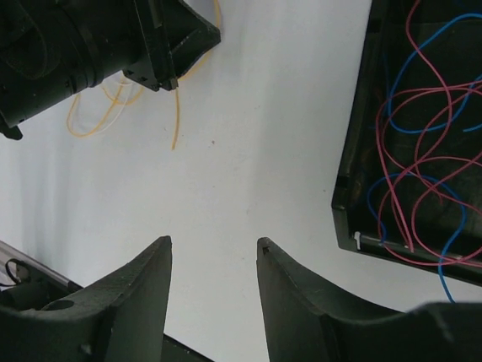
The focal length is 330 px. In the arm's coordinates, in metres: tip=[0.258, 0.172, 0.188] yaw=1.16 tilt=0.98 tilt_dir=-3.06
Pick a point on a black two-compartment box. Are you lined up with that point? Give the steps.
Black two-compartment box: pixel (454, 52)
Going straight down, the gripper lands at: (328, 212)
Gap right in the image ~ 0.087 m
Gap up in the image ~ 0.114 m
Image right, in the arm's axes = (cos(yaw), sin(yaw)) = (cos(1.16), sin(1.16)) = (0.399, 0.917)
Image up, in the arm's axes = (-sin(yaw), cos(yaw)) = (-0.917, 0.399)
Move = gap right * image right + gap up * image up = 0.087 * (0.399, 0.917) + 0.114 * (-0.917, 0.399) = (-0.070, 0.125) m
Goal = tip + move = (0.258, 0.172) + (-0.070, 0.125) = (0.188, 0.297) m
Length of the move = sqrt((-0.070)**2 + 0.125**2) = 0.143 m
Lined up (within 0.02 m)? 0.143 >= 0.02, so no
